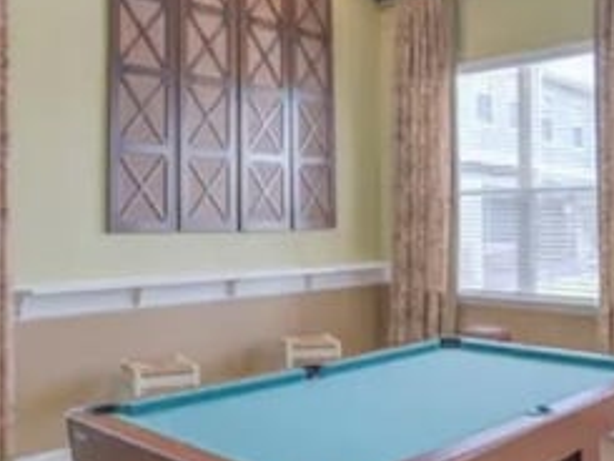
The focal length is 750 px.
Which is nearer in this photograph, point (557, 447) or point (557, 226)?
point (557, 447)

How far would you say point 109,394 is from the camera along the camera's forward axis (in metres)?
4.27

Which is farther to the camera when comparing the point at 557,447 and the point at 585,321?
the point at 585,321

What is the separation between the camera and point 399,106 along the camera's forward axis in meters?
5.61

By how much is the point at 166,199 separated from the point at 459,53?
2.39m

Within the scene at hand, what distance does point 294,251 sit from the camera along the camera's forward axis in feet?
17.4

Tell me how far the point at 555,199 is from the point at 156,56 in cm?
274

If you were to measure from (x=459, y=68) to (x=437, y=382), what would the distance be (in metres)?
3.13

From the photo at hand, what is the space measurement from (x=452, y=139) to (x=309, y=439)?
3.64m

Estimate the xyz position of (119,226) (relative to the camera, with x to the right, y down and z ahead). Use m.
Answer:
(-1.08, -0.02, 4.32)

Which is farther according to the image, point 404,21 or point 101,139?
point 404,21

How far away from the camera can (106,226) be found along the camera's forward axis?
428cm

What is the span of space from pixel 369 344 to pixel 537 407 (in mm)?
3457

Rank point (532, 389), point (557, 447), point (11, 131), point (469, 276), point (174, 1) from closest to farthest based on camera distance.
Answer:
point (557, 447) < point (532, 389) < point (11, 131) < point (174, 1) < point (469, 276)

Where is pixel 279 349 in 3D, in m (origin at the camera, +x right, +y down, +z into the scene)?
(-0.18, 0.81, 5.12)

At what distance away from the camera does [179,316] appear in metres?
4.62

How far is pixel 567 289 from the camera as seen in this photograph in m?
4.88

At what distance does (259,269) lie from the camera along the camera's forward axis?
504cm

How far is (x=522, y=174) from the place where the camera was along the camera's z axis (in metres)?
5.15

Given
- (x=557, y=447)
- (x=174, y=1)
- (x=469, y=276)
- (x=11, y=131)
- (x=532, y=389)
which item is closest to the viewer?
(x=557, y=447)

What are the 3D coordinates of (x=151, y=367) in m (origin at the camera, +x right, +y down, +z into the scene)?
(-0.84, 0.74, 4.09)

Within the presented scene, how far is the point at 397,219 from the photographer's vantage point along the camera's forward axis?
562 centimetres

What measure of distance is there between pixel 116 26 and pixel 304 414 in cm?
281
